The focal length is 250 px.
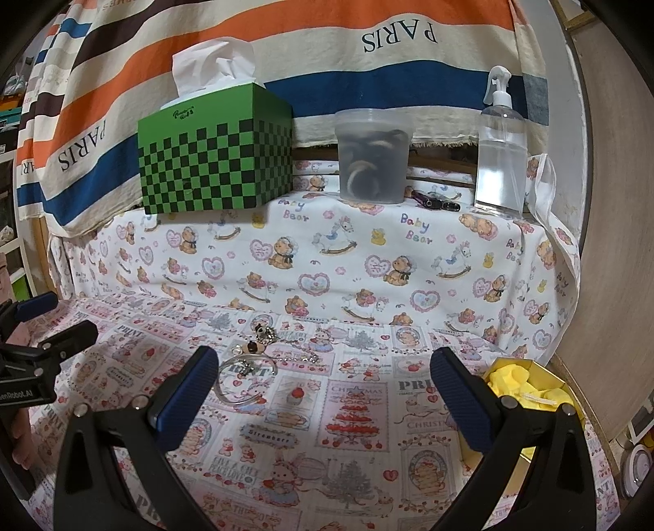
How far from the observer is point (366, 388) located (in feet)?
0.668

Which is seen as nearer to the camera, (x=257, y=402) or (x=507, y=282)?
(x=257, y=402)

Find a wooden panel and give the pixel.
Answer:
(605, 286)

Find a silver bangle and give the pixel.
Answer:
(245, 381)

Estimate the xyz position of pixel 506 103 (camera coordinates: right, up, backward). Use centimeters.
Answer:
(22.3, 21.1, -19.1)

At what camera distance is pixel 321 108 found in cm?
28.7

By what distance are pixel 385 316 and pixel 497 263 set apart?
0.494 ft

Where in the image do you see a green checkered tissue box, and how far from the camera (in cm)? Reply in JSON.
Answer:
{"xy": [216, 163], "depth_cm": 22.1}

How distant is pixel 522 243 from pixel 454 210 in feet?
0.304

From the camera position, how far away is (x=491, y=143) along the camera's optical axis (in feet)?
0.726

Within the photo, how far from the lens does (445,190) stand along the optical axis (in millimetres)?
313

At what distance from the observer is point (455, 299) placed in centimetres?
26.2

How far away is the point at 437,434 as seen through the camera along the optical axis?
14.9 centimetres

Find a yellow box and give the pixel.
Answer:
[531,388]

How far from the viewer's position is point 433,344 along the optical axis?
0.827 ft

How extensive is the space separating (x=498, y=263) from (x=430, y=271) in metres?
0.088

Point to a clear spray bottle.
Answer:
(501, 151)

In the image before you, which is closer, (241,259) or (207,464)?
(207,464)

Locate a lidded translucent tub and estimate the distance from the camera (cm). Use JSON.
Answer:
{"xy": [371, 159], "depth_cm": 24.0}

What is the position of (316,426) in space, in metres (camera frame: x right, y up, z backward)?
(-0.007, -0.115, -0.166)

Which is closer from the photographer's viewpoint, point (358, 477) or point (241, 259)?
point (358, 477)

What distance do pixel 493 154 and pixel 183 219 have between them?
396mm

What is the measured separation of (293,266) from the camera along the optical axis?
28.1cm
